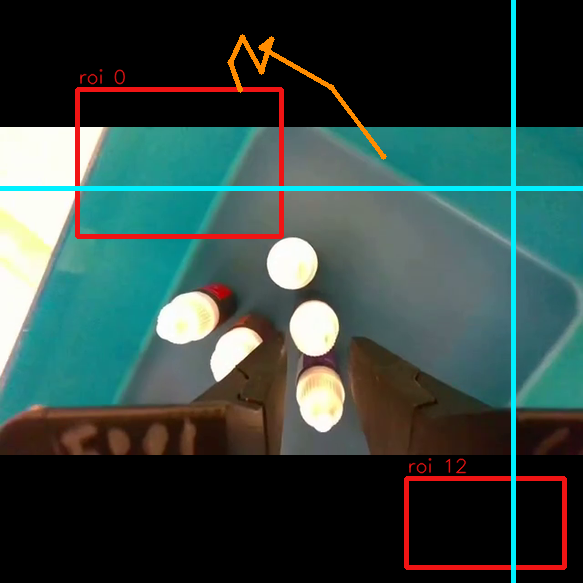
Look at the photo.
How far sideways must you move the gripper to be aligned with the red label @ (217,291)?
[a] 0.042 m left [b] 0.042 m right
a
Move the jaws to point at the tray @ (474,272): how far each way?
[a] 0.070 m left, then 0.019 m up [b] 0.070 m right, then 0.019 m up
b
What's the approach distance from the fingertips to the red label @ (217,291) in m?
0.019 m
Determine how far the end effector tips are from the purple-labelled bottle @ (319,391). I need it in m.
0.017 m
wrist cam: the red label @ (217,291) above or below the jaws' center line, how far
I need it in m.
0.014 m up
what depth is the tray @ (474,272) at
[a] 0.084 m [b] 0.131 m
b
